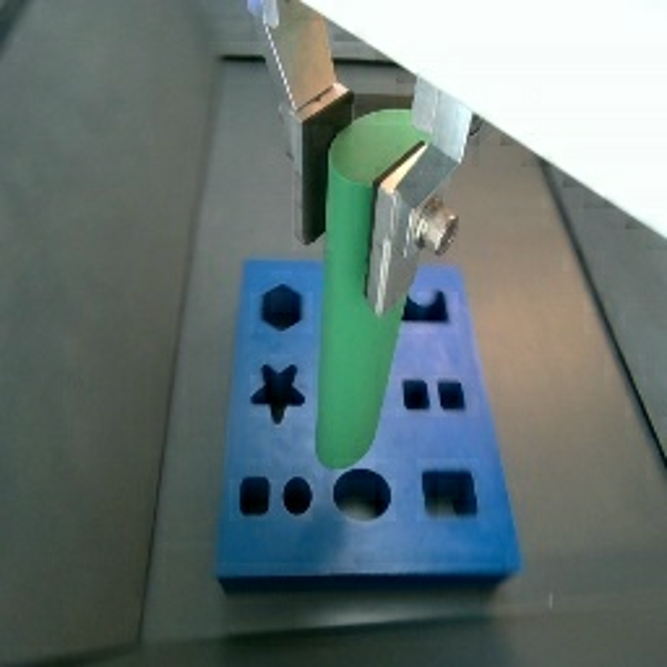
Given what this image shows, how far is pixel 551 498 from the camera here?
0.380m

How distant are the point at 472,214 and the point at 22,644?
55.3cm

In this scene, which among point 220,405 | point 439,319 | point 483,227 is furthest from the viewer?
point 483,227

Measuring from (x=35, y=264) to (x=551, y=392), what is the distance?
494 mm

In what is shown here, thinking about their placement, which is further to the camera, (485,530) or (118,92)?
(118,92)

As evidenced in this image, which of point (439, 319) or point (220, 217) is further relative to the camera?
point (220, 217)

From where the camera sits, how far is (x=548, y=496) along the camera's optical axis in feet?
1.252

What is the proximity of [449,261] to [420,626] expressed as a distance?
31.4 cm

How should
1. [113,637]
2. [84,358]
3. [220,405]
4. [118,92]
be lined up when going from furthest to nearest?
[118,92] → [220,405] → [84,358] → [113,637]

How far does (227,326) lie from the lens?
44.3 centimetres

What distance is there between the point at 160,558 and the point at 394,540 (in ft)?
0.636

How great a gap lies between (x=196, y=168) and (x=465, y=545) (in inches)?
17.96

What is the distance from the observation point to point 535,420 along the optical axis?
1.365 feet

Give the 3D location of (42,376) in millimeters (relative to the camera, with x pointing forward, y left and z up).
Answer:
(307, 215, -23)

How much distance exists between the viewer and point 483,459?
340mm

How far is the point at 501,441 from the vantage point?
403mm

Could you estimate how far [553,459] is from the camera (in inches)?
15.66

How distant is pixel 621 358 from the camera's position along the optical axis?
45.7 cm

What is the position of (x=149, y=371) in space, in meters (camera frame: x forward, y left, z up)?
(0.387, 0.168, -0.025)

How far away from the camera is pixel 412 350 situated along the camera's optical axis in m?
0.384

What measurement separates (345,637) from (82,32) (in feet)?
1.696

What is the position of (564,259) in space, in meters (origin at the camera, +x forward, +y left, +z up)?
(0.519, -0.306, 0.074)
